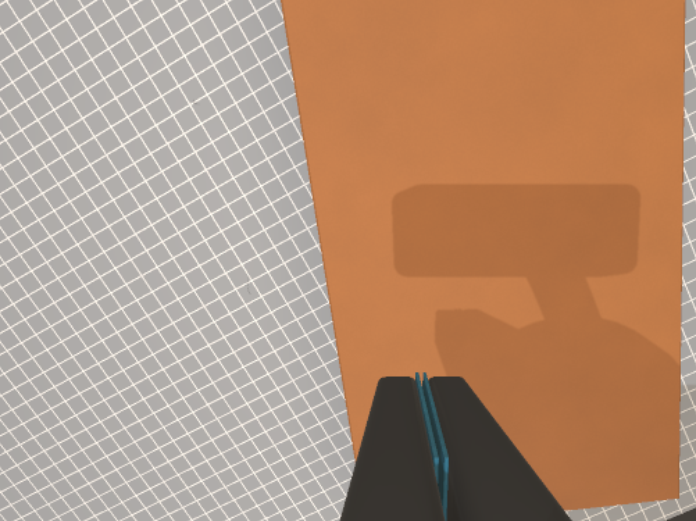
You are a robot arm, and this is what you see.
**how far away is point column 17, row 364 from the box at column 503, row 182
Report lengths in inches. Round it. Digits only.**
10

**does the camera sit more than 11 in from point column 454, row 348
Yes or no?**
No

**Give me the range from the camera to the box at column 503, row 182. Report lengths in inches. Round it. Digits only.**
7

**What's the range from the camera to point column 493, row 204 in inches? Round it. Digits only.**
7

**Give me the range from the camera to point column 559, row 193. Report lengths in inches. Round it. Digits only.**
7

**Work out which of point column 439, row 271 and point column 17, row 364 is closer to the camera.**
point column 439, row 271

**From this vantage point, how far off is point column 671, row 478 in inches? Round it. Digits only.**
8

**Where along the depth axis is point column 279, row 43, counting from the camera in inches? Round it. Digits only.**
8

